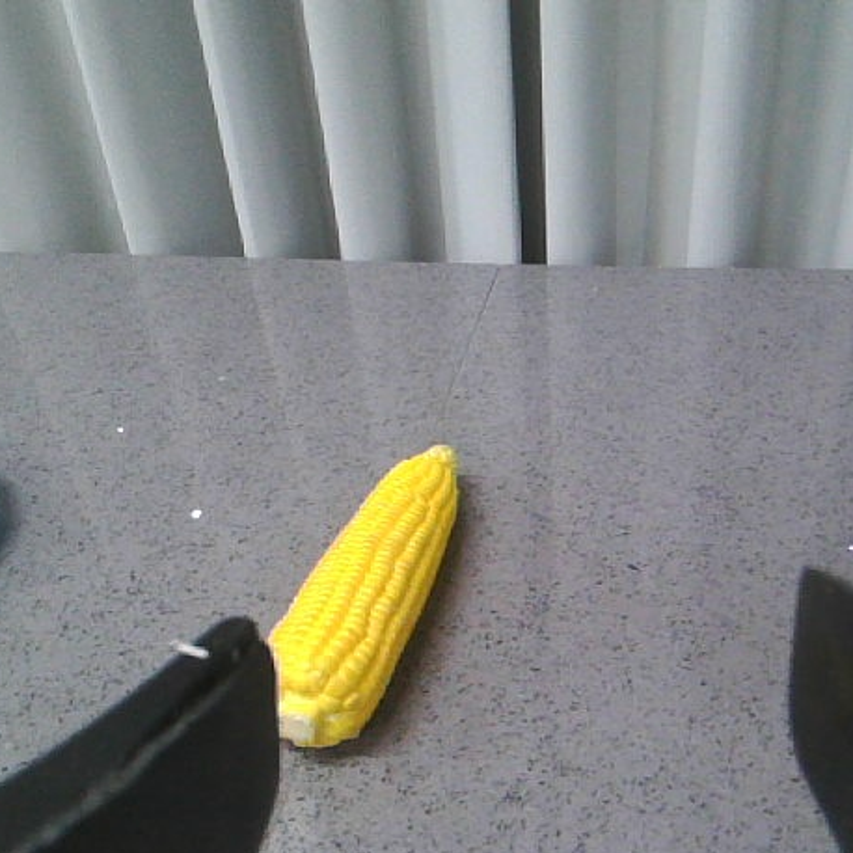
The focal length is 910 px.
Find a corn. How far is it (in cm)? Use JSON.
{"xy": [338, 641], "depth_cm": 34.4}
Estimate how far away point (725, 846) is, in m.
0.319
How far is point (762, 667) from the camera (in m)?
0.386
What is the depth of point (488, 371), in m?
0.609
